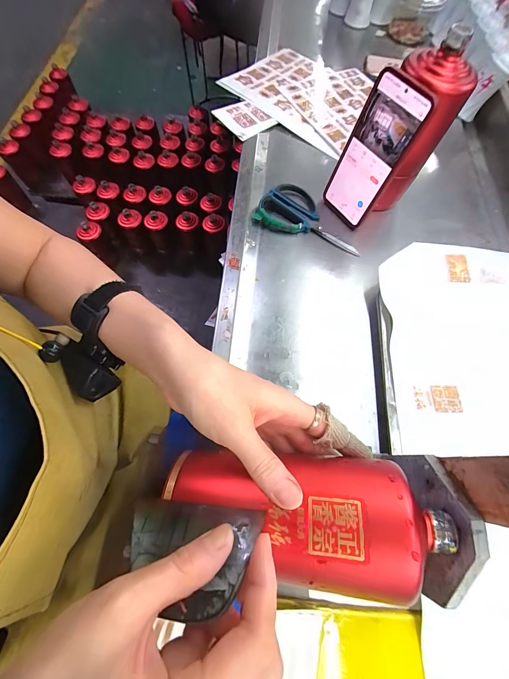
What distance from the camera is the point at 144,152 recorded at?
1.100 m

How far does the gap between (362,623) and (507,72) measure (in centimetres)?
87.6

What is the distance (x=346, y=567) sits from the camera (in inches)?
7.12

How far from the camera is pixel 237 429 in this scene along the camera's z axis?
0.184 metres

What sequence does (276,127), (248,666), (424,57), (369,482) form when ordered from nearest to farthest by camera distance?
1. (248,666)
2. (369,482)
3. (424,57)
4. (276,127)

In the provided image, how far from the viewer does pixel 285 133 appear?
53.4 cm

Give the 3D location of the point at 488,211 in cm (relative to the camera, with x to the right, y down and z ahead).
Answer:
(41.1, -22.5, 51.6)

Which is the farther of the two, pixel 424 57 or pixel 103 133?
pixel 103 133

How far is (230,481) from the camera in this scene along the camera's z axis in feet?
0.710

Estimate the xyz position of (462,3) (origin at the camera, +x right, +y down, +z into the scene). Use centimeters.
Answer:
(47.4, -76.6, 66.9)

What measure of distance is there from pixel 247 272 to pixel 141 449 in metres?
0.280

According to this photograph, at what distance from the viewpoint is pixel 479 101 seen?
58.9cm

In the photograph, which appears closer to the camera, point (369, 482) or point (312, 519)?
point (312, 519)

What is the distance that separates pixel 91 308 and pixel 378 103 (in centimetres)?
40.1

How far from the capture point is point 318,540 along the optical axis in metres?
0.176

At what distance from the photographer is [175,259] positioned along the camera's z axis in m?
1.080

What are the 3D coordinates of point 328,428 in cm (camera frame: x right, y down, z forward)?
(5.5, 6.6, 21.5)

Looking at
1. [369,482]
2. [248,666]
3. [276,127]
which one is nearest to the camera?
[248,666]

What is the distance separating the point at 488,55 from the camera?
1.879 feet

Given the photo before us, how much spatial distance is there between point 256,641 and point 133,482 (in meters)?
0.289

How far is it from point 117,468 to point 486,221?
0.693m

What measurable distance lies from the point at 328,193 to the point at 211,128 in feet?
3.254

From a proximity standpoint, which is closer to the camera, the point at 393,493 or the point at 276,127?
the point at 393,493
